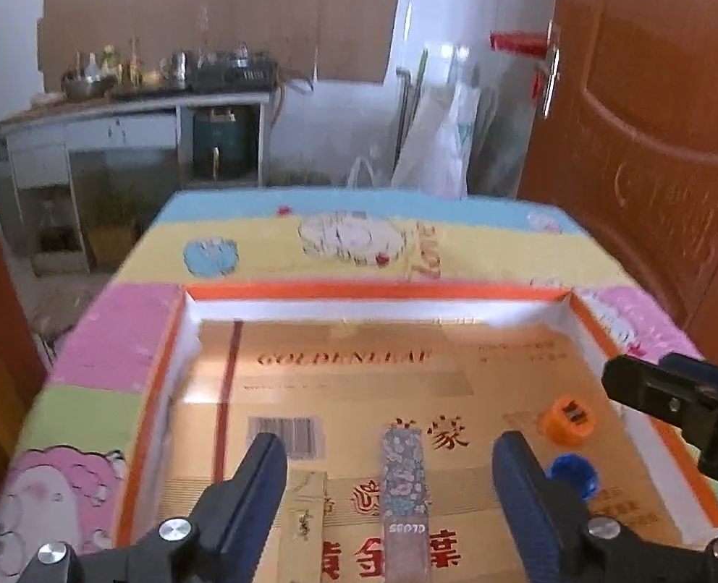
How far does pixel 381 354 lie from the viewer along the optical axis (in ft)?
0.960

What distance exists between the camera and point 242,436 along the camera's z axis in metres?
0.225

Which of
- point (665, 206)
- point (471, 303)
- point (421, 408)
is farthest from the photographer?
point (665, 206)

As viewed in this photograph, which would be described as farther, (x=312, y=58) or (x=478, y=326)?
(x=312, y=58)

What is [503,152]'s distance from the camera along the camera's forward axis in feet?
5.259

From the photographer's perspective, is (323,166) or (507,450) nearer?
(507,450)

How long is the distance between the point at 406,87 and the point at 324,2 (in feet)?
1.901

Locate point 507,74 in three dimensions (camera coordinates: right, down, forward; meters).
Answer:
(0.692, -1.069, 1.886)

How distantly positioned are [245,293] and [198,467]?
13.2cm

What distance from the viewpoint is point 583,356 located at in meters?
0.302

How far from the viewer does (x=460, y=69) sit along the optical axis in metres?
1.976

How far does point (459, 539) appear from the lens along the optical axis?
18.5 cm

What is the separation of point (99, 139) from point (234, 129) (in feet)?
1.806

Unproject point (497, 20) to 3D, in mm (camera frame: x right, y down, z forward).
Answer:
(657, -1373, 1846)

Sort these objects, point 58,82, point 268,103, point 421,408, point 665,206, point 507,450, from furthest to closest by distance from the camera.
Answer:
point 58,82
point 268,103
point 665,206
point 421,408
point 507,450

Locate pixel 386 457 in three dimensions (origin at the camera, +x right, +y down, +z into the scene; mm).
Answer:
(13, 79, 200)

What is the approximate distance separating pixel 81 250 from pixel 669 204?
208.0 centimetres

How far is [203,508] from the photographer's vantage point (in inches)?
3.20

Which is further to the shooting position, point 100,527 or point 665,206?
point 665,206

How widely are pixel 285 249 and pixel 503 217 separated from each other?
28.9 cm

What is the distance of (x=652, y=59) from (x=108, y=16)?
2199mm

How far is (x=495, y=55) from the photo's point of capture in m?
1.900

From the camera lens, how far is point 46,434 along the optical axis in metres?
0.205
